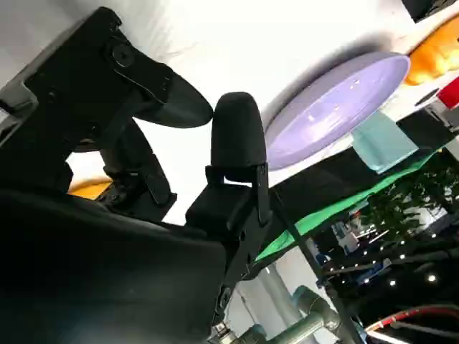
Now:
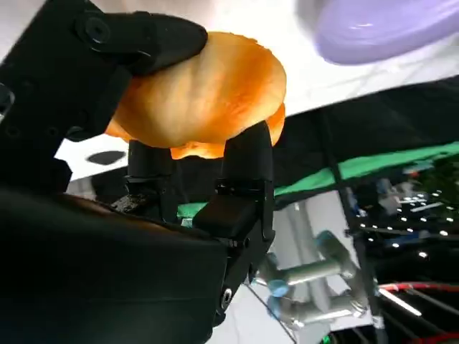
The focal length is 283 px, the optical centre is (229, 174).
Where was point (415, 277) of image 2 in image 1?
[395, 308]
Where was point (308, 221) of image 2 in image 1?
[282, 282]
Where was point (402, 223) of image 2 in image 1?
[365, 258]
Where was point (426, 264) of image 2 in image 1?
[399, 292]
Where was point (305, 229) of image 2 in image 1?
[282, 291]
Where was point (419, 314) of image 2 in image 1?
out of view
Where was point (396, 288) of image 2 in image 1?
[381, 325]
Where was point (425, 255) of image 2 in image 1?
[395, 283]
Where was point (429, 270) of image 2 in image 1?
[404, 297]
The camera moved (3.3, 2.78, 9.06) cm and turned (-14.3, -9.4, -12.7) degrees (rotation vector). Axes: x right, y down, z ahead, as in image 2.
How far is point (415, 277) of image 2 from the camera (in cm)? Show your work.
In image 1: (395, 308)
Lens distortion: small
Without the rotation = (395, 308) rotated by (14.3, 9.4, 12.7) degrees = (415, 276)
Shift in y = 276 - 277 = -1 px, too small to triangulate
Depth ≈ 469.4 cm
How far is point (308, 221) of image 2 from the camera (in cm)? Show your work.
In image 1: (282, 282)
Lens distortion: small
Without the rotation = (282, 282) rotated by (14.3, 9.4, 12.7) degrees = (309, 223)
Shift in y = 223 - 221 = 2 px, too small to triangulate
Depth ≈ 176.0 cm
